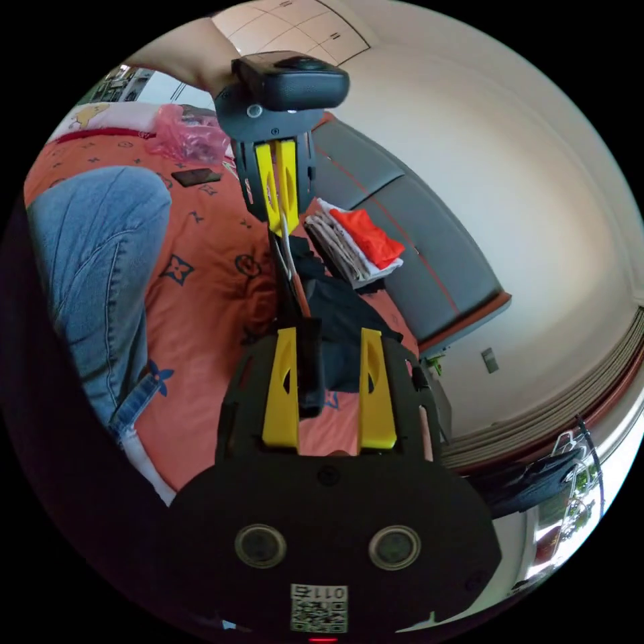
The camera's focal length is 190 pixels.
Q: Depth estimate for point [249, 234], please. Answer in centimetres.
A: 44.6
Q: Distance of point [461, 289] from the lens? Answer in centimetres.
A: 85.7
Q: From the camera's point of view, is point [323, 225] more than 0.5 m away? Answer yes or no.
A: Yes.
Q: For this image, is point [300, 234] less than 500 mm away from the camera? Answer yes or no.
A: No.
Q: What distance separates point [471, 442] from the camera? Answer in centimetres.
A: 101.1
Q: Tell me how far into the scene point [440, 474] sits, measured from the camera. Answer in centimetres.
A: 4.1
